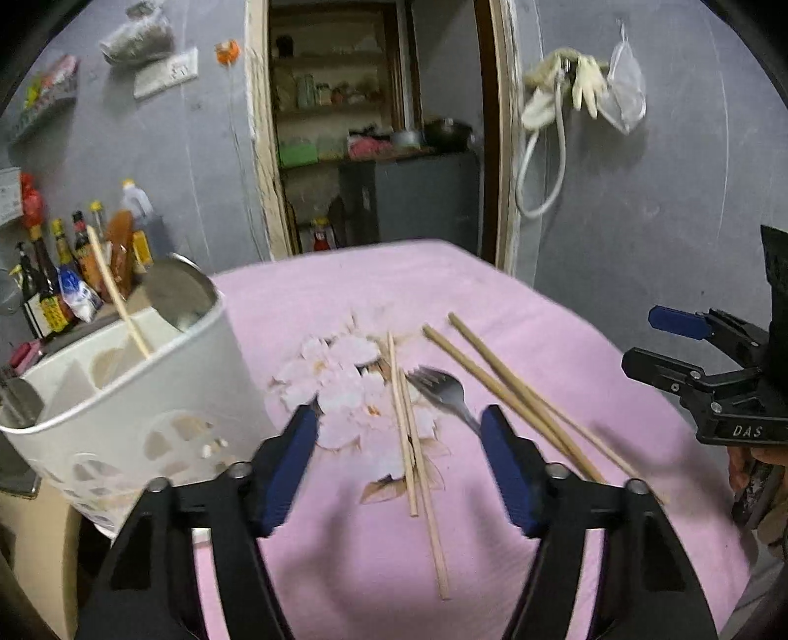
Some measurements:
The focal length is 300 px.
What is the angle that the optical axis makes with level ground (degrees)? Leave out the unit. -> 33
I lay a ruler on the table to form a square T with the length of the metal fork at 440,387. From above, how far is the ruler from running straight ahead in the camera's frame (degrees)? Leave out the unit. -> 56
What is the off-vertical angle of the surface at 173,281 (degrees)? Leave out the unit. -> 3
